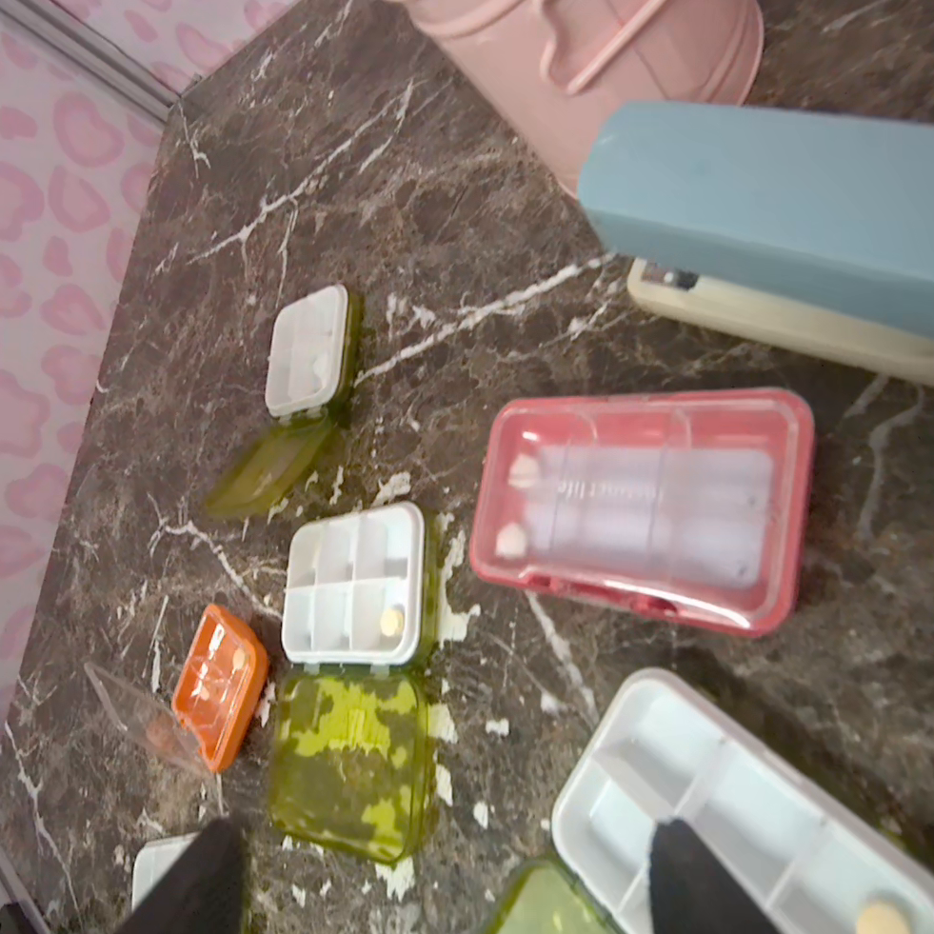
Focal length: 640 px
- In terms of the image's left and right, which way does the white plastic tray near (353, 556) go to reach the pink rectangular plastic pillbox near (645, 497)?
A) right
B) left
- A
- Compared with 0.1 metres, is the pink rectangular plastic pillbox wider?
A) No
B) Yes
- A
